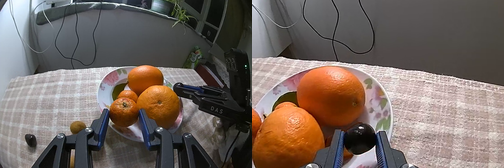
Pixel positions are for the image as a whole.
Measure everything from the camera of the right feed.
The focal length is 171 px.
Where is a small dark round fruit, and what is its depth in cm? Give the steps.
Pixel: (360, 138)
Edge pixels: (353, 125), (366, 152)
Size in the image = sqrt((366 - 353)^2 + (152 - 125)^2) = 30 px
Actual size: about 2.1 cm
Depth = focal length * actual size / size in the image = 171 * 2.1 / 30 = 12.0 cm
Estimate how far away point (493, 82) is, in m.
0.463
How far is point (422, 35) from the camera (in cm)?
46.7
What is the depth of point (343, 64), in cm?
28.5
